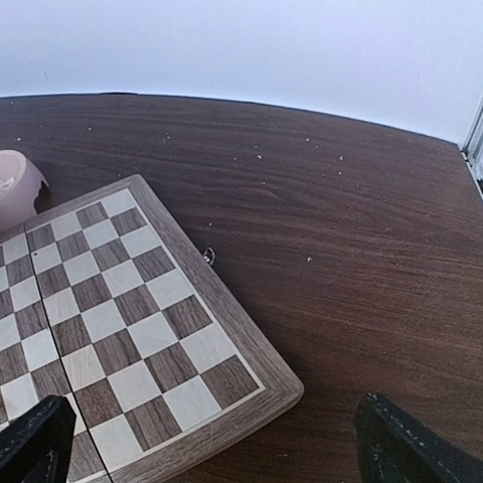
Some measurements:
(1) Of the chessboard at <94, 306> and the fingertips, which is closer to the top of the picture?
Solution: the chessboard at <94, 306>
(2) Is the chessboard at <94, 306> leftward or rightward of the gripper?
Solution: left
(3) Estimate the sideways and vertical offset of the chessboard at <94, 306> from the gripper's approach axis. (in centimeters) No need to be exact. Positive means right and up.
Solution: (-10, -7)
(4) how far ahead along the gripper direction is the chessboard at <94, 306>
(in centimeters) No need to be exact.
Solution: 16
